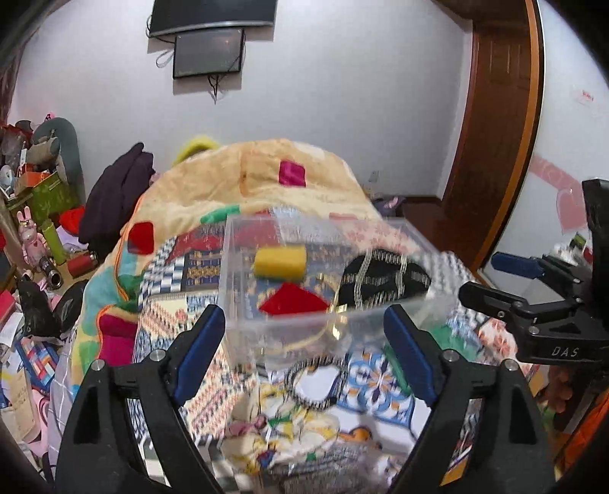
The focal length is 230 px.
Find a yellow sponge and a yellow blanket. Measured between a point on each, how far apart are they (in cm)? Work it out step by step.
Yellow sponge: pixel (280, 261), depth ≈ 28.4 cm
Yellow blanket: pixel (236, 182), depth ≈ 62.3 cm
Offset across the image ≈ 25.4 cm
Depth offset = 62.3 − 28.4 = 33.9 cm
Straight-line distance = √(offset across the image² + depth offset²) = √(25.4² + 33.9²) = 42.4 cm
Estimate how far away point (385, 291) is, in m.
0.22
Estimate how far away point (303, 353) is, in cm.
20.1
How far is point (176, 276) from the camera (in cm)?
28.2
